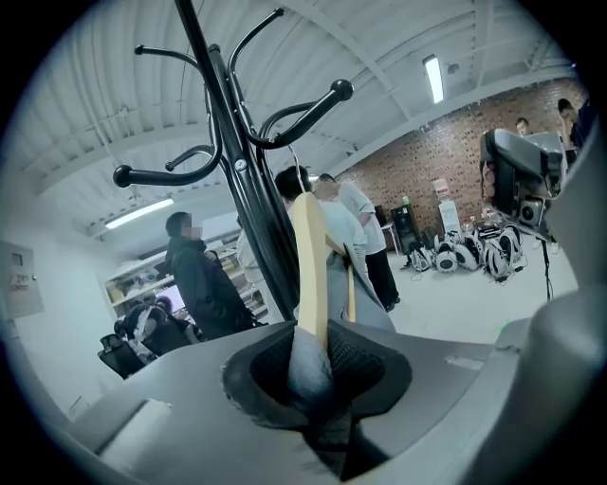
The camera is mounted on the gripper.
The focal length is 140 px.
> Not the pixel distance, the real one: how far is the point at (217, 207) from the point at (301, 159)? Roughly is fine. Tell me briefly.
The distance is about 2.1 metres.
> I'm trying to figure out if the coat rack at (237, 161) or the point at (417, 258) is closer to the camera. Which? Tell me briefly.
Closer: the coat rack at (237, 161)
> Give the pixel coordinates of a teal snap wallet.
I can't answer that: there isn't a teal snap wallet in the photo.
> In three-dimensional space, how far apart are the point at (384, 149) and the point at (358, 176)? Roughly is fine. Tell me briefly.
My estimate is 0.9 metres.
